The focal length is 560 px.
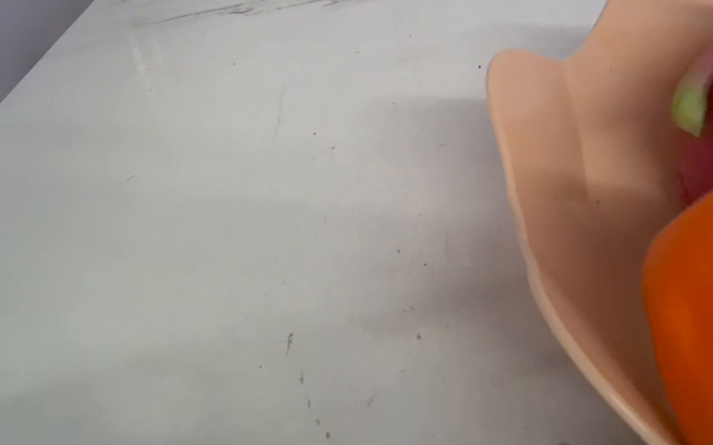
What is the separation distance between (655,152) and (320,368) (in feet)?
0.45

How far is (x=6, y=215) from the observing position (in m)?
0.25

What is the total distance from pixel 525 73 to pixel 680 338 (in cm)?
11.5

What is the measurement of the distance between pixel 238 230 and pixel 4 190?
128mm

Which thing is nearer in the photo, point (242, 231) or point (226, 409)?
point (226, 409)

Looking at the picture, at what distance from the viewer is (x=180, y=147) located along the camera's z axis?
0.907ft

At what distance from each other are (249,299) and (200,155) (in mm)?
91

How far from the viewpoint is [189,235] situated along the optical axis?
0.24 meters

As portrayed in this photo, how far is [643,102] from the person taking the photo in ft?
0.72

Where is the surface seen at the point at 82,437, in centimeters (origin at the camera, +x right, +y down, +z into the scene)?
(-8.9, 6.5, 17.9)

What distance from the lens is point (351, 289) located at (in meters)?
0.22

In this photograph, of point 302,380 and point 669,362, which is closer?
point 669,362

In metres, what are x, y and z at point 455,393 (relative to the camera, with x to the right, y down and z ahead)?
(0.029, 0.049, 0.190)

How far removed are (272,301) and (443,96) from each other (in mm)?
144

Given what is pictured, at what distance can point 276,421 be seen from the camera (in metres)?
0.18

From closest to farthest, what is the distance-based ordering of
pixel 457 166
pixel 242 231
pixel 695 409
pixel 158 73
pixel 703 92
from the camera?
1. pixel 695 409
2. pixel 703 92
3. pixel 242 231
4. pixel 457 166
5. pixel 158 73

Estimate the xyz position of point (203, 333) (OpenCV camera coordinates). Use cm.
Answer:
(-5.7, 3.7, 20.3)

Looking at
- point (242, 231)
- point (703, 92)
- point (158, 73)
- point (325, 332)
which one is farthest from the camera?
point (158, 73)

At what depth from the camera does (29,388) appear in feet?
0.62

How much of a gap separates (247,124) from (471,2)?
0.583 ft

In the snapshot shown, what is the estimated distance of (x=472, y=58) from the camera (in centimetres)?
32.3

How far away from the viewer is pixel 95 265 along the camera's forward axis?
0.740ft

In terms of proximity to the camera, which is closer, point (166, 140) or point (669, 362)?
point (669, 362)
